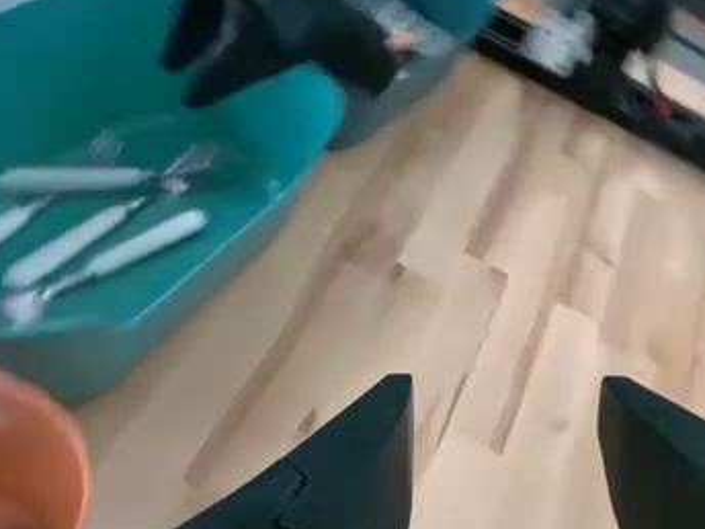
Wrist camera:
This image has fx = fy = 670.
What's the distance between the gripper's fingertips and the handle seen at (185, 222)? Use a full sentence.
The Euclidean distance from the gripper fingertips to the handle seen at (185, 222) is 0.421 m.
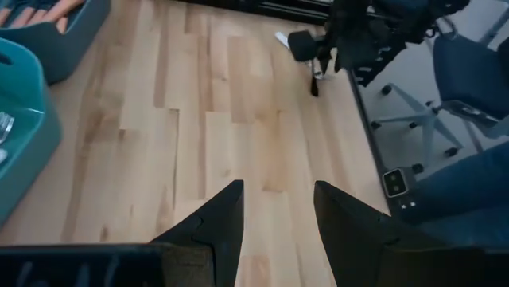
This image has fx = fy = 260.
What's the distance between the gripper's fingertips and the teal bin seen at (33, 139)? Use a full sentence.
The Euclidean distance from the gripper fingertips to the teal bin seen at (33, 139) is 0.318 m.
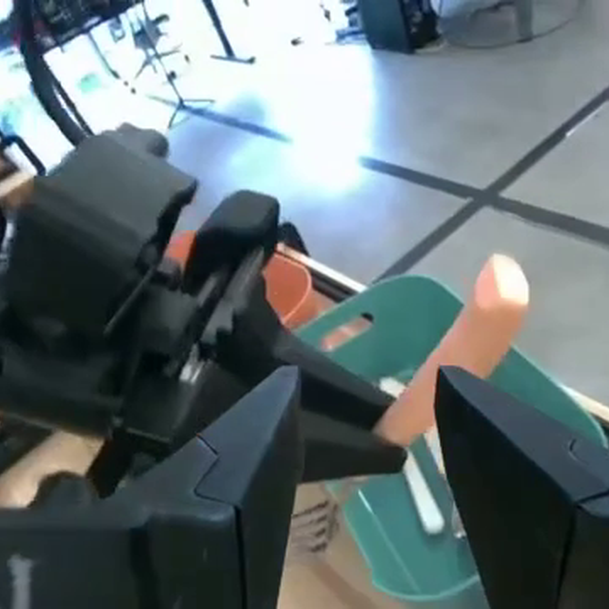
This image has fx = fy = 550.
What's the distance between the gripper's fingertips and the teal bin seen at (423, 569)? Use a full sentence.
The Euclidean distance from the gripper fingertips to the teal bin seen at (423, 569) is 0.398 m.
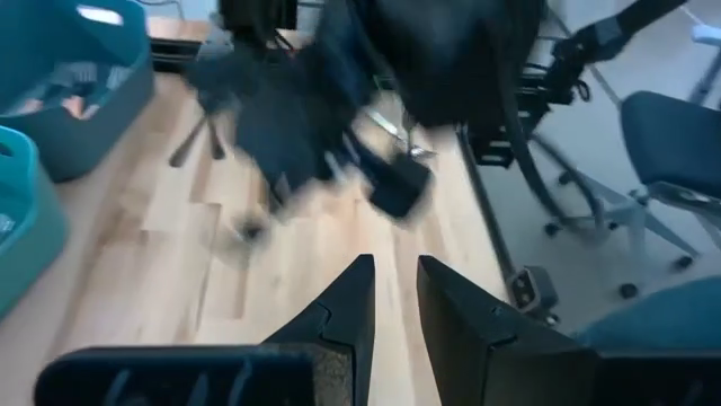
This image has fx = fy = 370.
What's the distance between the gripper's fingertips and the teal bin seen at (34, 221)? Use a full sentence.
The Euclidean distance from the gripper fingertips to the teal bin seen at (34, 221) is 0.403 m.
